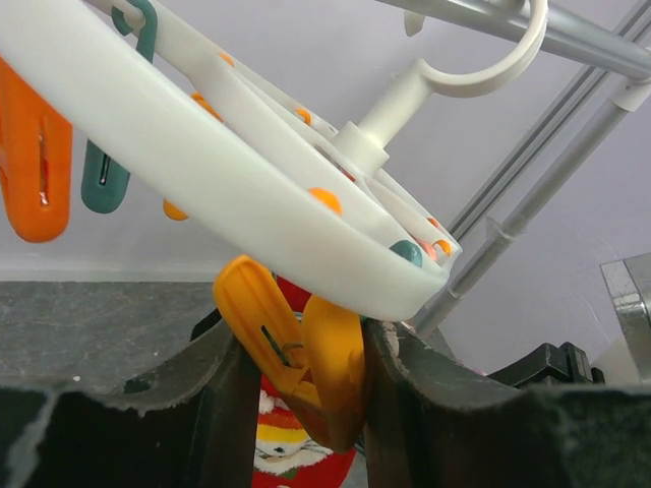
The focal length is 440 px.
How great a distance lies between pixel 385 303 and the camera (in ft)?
0.31

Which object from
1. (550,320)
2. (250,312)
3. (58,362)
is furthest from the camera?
(550,320)

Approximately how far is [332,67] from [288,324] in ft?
1.66

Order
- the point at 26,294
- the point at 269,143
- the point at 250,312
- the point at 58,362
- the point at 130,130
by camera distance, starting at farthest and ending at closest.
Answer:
the point at 26,294 > the point at 58,362 > the point at 269,143 > the point at 250,312 > the point at 130,130

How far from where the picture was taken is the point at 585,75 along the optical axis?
692 millimetres

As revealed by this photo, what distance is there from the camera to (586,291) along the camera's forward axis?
2.256 feet

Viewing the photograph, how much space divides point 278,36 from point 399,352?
19.14 inches

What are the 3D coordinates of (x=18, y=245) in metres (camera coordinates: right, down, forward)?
(-0.404, 0.002, 0.565)

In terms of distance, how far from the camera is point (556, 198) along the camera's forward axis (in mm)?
734

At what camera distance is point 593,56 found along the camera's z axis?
0.799 ft

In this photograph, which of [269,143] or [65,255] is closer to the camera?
[269,143]

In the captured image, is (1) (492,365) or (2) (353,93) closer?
(2) (353,93)

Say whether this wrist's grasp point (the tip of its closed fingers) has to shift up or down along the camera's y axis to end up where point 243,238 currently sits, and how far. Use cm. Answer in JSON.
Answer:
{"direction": "up", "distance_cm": 2.0}

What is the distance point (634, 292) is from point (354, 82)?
0.47 m

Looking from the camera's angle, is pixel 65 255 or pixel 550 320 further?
pixel 550 320

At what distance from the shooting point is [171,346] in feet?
1.98

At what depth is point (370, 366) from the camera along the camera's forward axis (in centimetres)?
8.4

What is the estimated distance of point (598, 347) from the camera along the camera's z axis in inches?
26.32

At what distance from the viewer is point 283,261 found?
8.0 centimetres

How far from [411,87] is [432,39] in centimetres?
44.2

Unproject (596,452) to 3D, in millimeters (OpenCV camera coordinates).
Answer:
(19, 15, 31)

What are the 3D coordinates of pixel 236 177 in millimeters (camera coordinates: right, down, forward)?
(-15, -11, 72)

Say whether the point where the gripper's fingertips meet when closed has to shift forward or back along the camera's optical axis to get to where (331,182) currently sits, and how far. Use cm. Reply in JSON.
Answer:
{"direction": "back", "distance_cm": 2.1}

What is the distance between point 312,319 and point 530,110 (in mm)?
763

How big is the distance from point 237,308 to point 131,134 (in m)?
0.04

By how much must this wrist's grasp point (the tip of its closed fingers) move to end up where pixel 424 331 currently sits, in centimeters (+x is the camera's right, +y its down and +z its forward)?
(13.4, 9.6, 42.7)

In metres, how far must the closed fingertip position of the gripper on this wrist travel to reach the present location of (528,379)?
0.12
